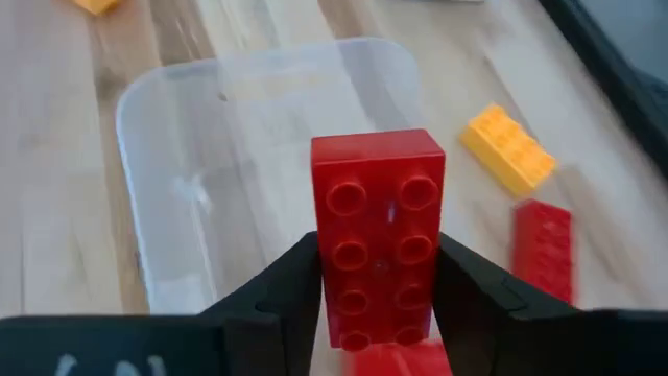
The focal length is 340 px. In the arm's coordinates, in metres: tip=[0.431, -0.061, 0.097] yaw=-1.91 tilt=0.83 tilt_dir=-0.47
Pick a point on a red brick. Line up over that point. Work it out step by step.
Red brick: pixel (378, 235)
Where the gripper would land: (371, 248)
Gap right in the picture ≈ -0.003 m
Gap up in the picture ≈ -0.004 m
Picture right, in the arm's axes = (cos(yaw), sin(yaw)) = (cos(-1.91), sin(-1.91)) = (-0.333, -0.943)
Picture up, in the arm's axes = (-sin(yaw), cos(yaw)) = (0.943, -0.333)
Move = gap right × picture right + gap up × picture up = -0.003 × (-0.333, -0.943) + (-0.004) × (0.943, -0.333) = (-0.003, 0.004) m
New position = tip + move = (0.431, -0.061) + (-0.003, 0.004) = (0.428, -0.057) m
Distance to move = √((-0.003)² + 0.004²) = 0.005 m
Lined up before moving (within 0.02 m)? 0.005 < 0.02, so yes
